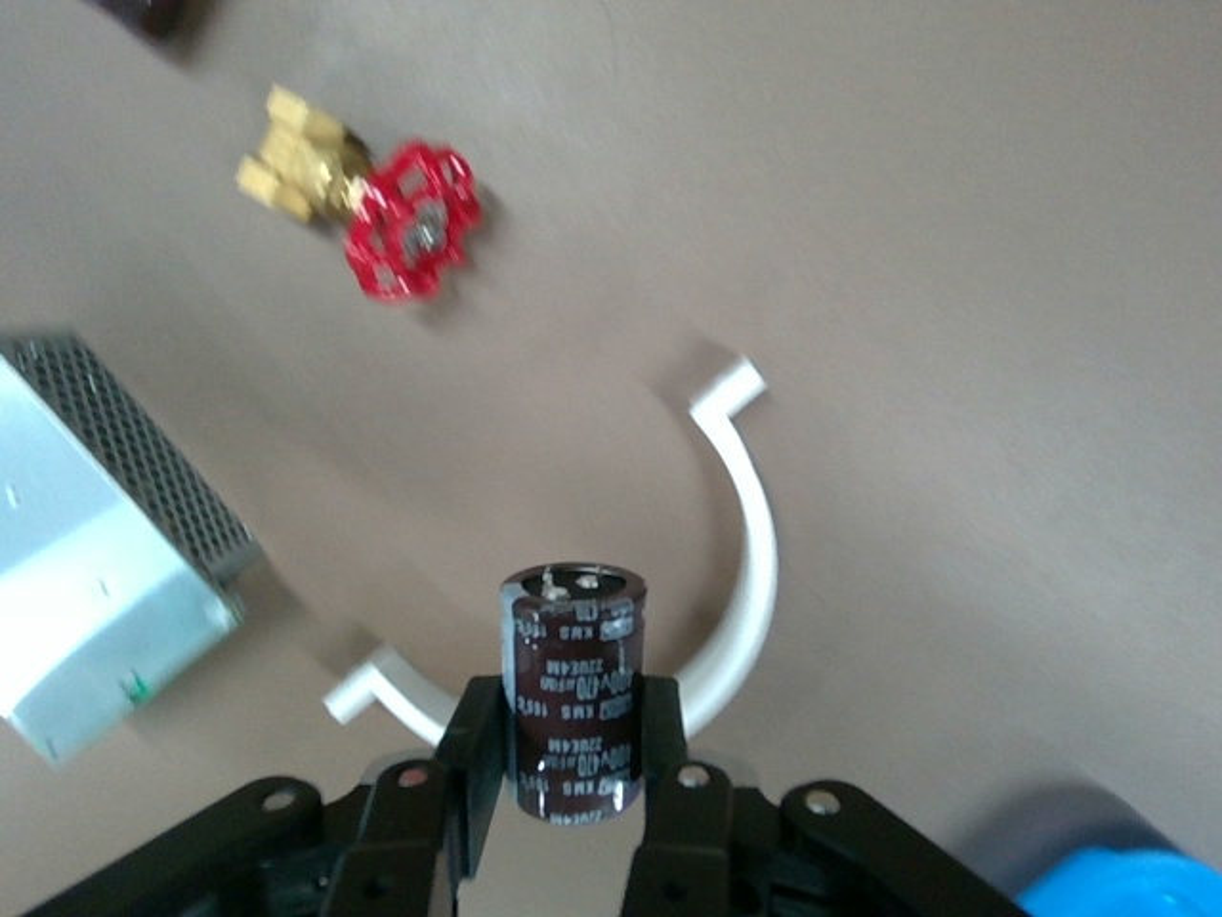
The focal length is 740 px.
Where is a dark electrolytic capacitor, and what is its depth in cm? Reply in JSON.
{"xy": [568, 681], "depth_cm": 14.5}
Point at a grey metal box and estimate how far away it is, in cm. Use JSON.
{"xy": [94, 553], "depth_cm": 25.0}
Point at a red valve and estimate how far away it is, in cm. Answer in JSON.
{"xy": [403, 216], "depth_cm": 21.6}
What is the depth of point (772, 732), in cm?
29.3
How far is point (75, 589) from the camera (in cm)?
25.3
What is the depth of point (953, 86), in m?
0.240
